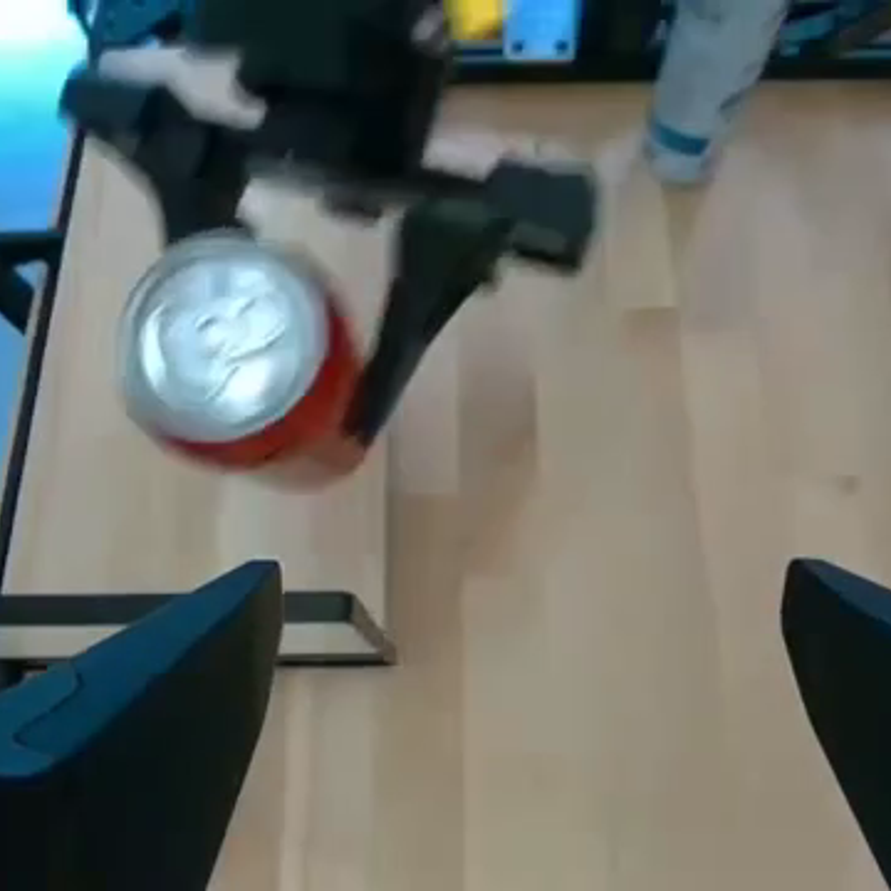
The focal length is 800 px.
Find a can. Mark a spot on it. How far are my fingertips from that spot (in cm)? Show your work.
Where the fingertips would meet: at (524, 594), depth: about 11.0 cm
Can: at (236, 342), depth: about 20.8 cm
Forward = object depth - fingertip depth = 20.8 - 11.0 = 9.8 cm
Right of the fingertips: about -6.5 cm
Down from the fingertips: about -4.8 cm
Straight-line distance = sqrt(forward^2 + right^2 + down^2) = sqrt(9.8^2 + (-6.5)^2 + (-4.8)^2) = 12.7 cm
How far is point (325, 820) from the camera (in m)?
0.407
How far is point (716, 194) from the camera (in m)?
0.545
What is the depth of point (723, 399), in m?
0.489
